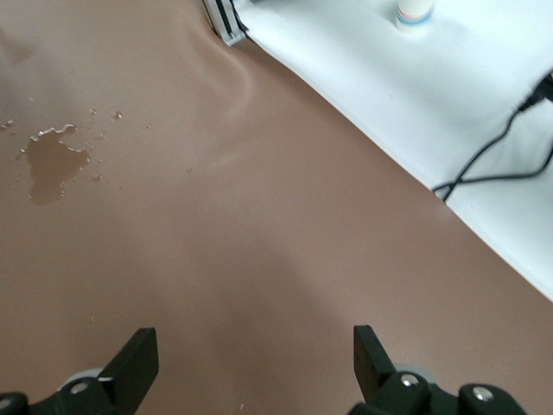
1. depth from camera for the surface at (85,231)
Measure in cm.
52.7 cm
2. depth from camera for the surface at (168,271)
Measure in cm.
47.4 cm
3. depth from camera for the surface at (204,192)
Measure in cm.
51.2 cm
